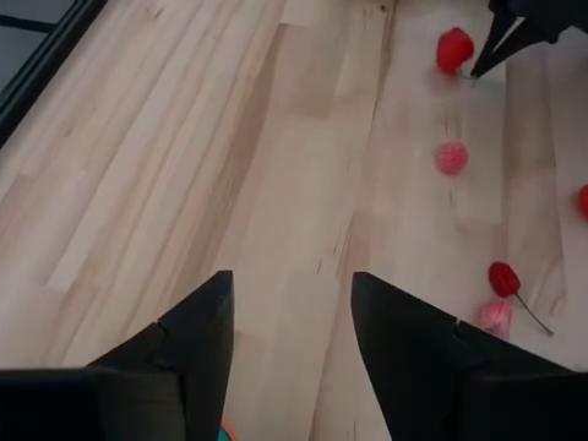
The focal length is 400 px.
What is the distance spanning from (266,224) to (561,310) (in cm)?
25.5

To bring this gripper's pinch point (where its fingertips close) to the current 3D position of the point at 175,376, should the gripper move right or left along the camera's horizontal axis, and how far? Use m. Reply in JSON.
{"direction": "left", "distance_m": 0.017}

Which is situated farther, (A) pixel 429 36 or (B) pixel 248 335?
(A) pixel 429 36

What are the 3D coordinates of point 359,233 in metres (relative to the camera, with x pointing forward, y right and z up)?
(0.369, 0.059, -0.012)

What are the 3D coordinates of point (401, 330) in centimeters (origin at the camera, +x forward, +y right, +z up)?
(7.9, 2.1, -2.1)

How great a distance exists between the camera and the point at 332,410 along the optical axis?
29.6cm

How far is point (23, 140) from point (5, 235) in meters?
0.12

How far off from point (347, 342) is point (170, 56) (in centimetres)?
39.5

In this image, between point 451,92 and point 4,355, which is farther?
point 451,92

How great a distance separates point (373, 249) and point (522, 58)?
12.78 inches

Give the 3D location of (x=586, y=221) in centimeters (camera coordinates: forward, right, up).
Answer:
(38.4, 26.5, -0.1)

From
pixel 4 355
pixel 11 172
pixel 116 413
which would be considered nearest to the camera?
pixel 116 413

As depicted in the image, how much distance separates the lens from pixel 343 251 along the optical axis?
1.178ft

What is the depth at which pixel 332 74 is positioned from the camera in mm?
470

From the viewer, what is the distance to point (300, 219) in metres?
0.37

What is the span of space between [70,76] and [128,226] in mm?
240

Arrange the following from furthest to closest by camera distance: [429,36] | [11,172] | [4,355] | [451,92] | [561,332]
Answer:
[429,36]
[451,92]
[11,172]
[561,332]
[4,355]

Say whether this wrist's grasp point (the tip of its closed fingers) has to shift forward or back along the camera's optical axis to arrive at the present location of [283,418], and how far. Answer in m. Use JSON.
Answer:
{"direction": "forward", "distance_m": 0.182}

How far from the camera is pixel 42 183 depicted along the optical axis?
38.6cm

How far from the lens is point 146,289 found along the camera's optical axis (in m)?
0.34

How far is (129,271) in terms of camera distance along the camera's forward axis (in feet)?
1.12

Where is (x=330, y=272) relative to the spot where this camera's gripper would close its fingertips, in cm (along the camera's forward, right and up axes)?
(23.9, 3.1, -2.5)

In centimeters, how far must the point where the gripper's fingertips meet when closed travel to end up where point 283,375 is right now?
22.1

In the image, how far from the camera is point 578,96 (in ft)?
1.52

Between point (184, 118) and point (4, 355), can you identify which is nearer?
point (4, 355)

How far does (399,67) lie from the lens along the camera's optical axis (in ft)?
1.57

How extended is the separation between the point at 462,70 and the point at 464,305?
287 mm
